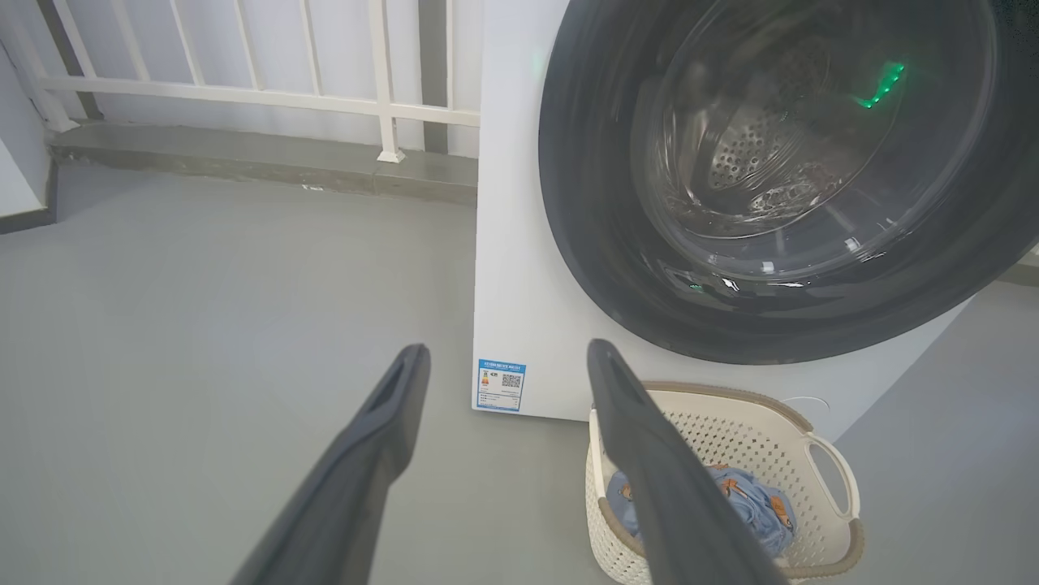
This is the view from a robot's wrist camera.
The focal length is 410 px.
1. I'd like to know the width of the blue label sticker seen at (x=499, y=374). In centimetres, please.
6.2
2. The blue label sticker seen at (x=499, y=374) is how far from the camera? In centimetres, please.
54.8
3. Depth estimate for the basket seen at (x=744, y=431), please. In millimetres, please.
547
